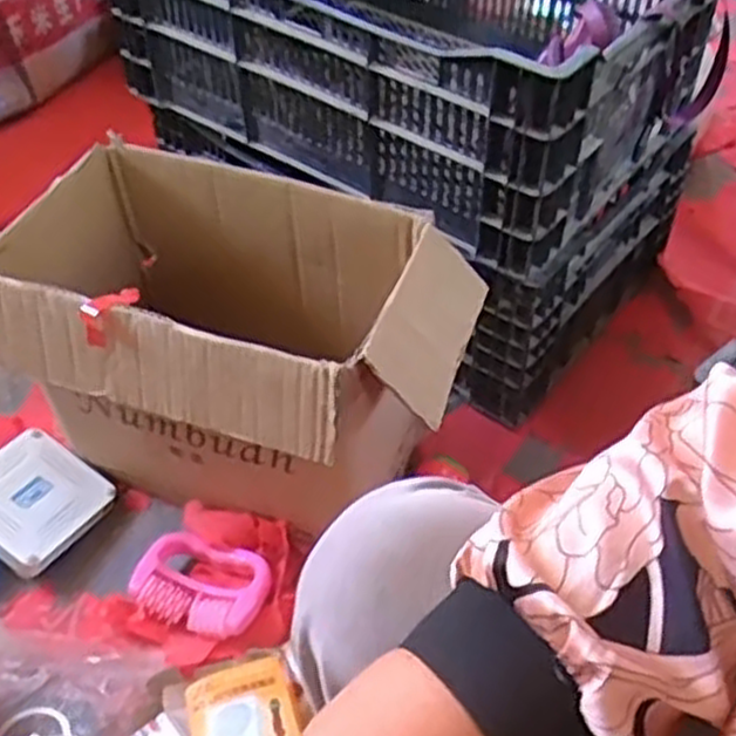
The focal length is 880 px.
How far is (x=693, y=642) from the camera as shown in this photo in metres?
0.294

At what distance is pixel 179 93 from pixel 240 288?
11.50 inches

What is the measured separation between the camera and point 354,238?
2.918 ft

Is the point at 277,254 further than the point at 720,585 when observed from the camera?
Yes

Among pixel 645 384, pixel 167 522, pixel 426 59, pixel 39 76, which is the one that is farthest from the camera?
pixel 39 76

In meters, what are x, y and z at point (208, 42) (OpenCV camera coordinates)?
(-0.183, -0.374, 1.015)

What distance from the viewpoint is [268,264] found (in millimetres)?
959

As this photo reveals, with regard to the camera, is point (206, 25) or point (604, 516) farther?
point (206, 25)

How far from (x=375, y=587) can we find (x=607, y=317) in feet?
2.759

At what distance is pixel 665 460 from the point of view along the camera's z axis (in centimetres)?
31.5

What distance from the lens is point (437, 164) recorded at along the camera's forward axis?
0.882 m

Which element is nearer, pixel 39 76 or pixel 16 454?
pixel 16 454

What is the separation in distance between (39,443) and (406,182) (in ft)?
1.642

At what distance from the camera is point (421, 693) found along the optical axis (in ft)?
0.968

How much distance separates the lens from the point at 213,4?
0.970 metres

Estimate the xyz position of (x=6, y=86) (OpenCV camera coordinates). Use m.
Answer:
(-0.641, -0.502, 1.593)

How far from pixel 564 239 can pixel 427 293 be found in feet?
0.733

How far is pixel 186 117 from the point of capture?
3.683ft

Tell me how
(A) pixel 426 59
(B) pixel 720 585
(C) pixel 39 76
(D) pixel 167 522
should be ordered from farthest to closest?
(C) pixel 39 76 > (D) pixel 167 522 > (A) pixel 426 59 > (B) pixel 720 585

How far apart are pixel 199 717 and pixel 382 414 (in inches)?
13.00

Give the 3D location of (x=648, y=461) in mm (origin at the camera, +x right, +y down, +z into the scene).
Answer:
(103, 34, 319)

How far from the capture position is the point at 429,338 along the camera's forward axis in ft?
2.557

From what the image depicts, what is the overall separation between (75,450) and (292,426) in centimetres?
36.6
